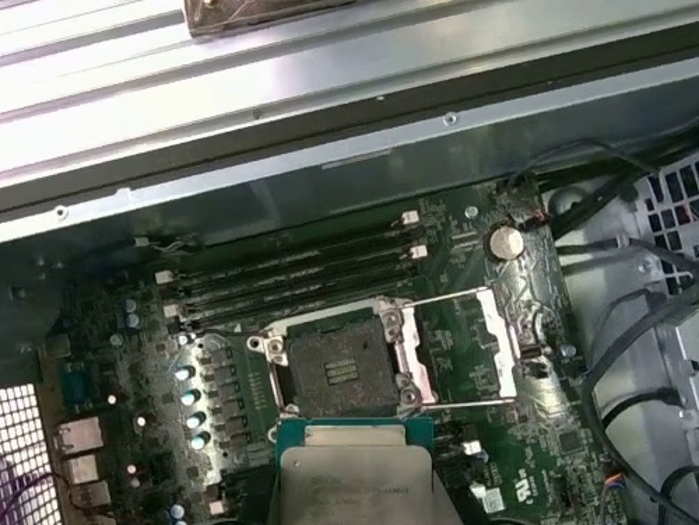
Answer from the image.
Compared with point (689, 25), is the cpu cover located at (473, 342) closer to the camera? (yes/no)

No.

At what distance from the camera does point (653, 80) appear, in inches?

About 7.7 in.

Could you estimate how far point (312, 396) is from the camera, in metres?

Depth: 0.324 m.

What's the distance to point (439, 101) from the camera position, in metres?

The depth is 0.193 m.

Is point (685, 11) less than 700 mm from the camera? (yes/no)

Yes.

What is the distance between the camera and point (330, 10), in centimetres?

About 37.7 cm.

